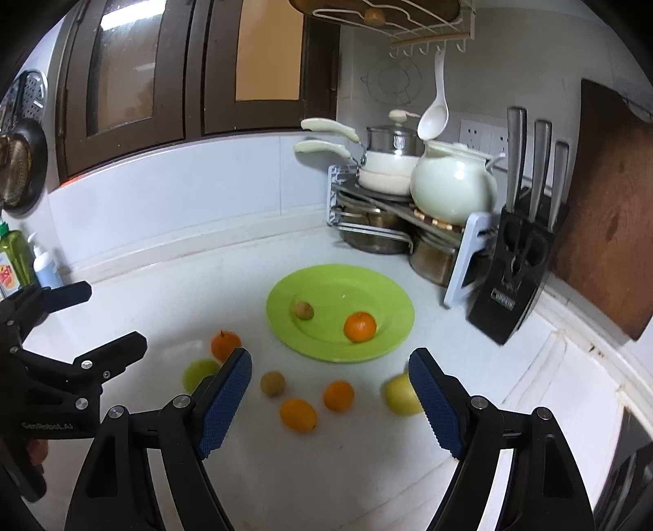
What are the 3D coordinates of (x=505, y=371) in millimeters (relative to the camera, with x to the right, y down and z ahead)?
(251, 131, 279)

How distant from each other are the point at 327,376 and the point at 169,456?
0.823 feet

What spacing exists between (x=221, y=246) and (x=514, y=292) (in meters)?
0.592

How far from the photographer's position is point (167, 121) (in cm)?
39.9

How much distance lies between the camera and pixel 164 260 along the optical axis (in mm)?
490

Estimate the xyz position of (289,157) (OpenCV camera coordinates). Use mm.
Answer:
(-96, -289, 538)

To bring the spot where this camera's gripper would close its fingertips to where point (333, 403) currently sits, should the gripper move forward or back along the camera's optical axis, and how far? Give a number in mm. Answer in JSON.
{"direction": "forward", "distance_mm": 105}

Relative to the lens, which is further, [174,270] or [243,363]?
[174,270]

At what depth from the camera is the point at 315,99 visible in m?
0.541

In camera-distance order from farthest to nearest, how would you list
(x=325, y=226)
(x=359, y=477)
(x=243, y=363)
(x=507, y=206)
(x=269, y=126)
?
(x=325, y=226) > (x=269, y=126) > (x=507, y=206) > (x=359, y=477) > (x=243, y=363)

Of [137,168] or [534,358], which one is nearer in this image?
[534,358]

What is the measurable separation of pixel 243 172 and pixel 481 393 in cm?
60.3

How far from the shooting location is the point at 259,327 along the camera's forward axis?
347mm

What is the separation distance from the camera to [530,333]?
34.0cm

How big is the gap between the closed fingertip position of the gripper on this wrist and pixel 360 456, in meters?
0.156

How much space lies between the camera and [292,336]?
0.318 metres

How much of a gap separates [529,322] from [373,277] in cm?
32.6

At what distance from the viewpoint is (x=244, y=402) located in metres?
0.246

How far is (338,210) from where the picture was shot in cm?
54.7

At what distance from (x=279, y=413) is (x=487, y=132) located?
2.028 feet

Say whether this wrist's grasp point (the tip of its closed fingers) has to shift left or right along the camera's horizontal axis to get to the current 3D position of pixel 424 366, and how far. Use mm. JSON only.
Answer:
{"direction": "right", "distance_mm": 38}

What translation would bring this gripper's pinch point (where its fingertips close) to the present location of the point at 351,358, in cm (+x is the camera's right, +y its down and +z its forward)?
(2.4, 5.6, 15.8)

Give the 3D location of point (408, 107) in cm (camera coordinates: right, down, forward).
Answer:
(18.3, -40.6, 47.0)

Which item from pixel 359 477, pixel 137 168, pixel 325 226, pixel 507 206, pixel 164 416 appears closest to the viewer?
pixel 164 416

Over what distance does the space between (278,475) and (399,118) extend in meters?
0.619

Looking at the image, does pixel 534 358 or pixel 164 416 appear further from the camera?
pixel 534 358

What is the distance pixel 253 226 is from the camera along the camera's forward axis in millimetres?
571
